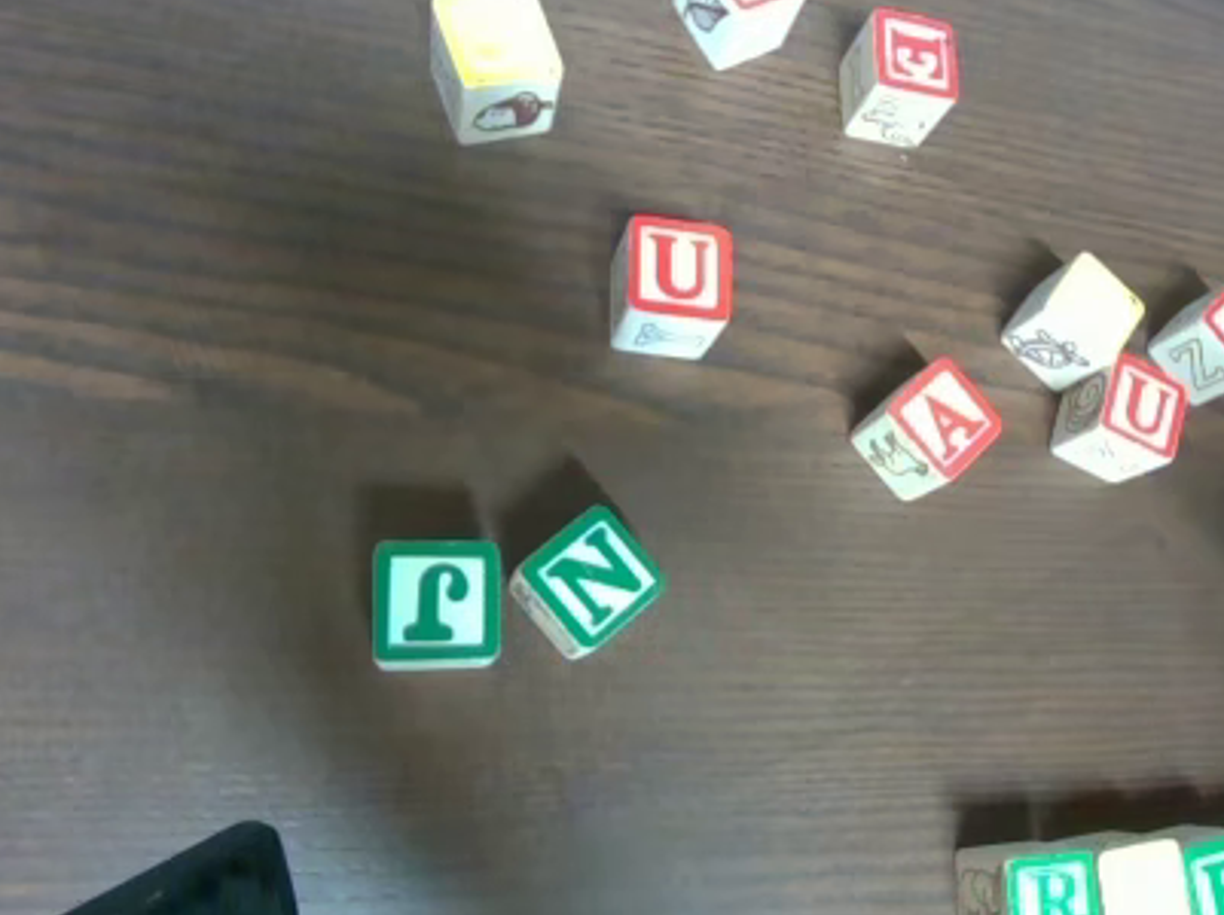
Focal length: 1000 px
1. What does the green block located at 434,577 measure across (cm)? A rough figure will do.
About 3 centimetres.
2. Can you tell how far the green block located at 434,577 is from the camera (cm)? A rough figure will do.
About 25 centimetres.
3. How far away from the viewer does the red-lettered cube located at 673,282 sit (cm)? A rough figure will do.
About 29 centimetres.
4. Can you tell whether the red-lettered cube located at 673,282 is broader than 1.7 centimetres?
Yes.
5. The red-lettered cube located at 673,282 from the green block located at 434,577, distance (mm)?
About 107 millimetres.
